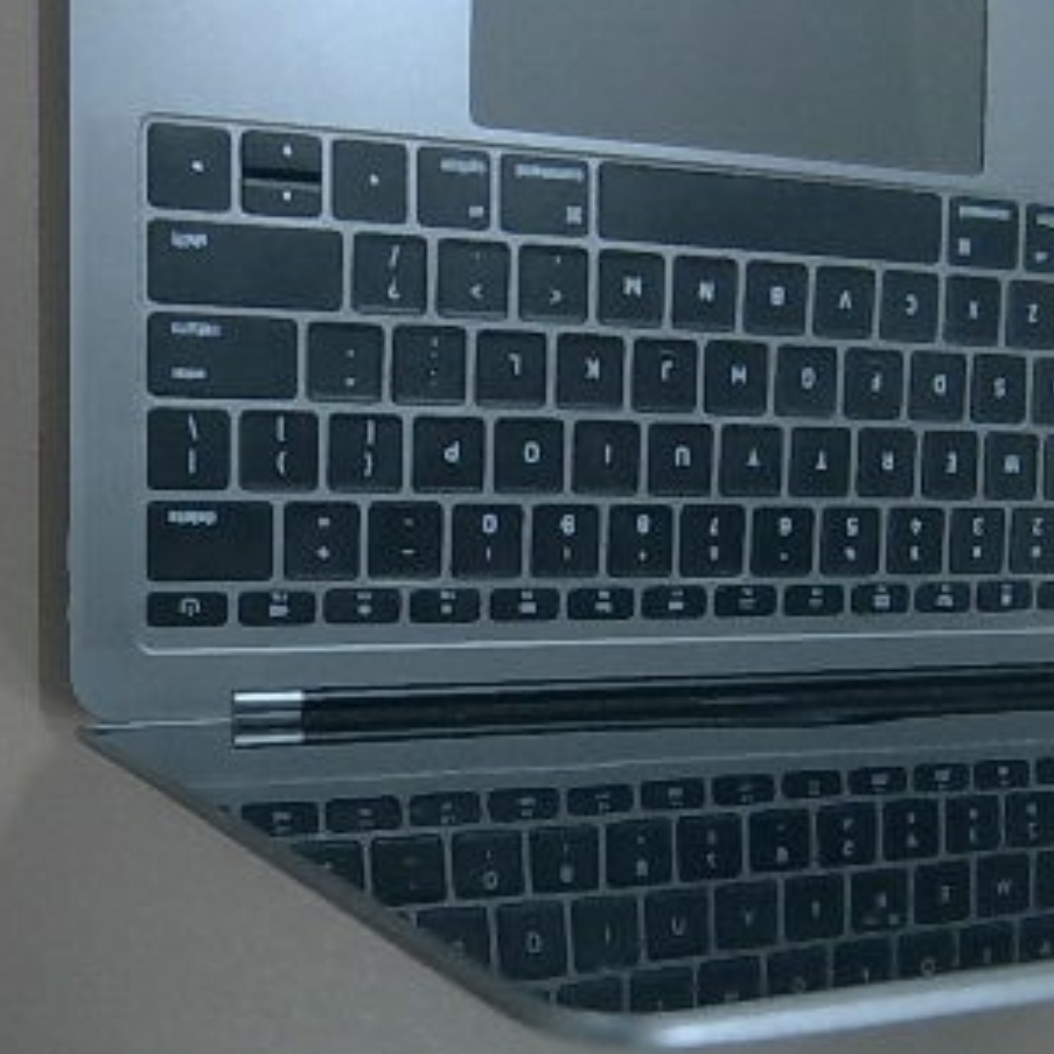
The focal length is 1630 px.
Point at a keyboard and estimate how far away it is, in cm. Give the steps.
Position in the image: (474, 386)
Edges: (647, 632), (668, 166)
Apparent span = √((668 - 647)² + (632 - 166)²) = 466 px
Real span ≈ 10.4 cm
Distance = focal length × real span / apparent span = 1630 × 10.4 / 466 = 36.4 cm
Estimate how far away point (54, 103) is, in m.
0.318
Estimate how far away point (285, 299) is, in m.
0.332
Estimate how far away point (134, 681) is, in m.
0.327
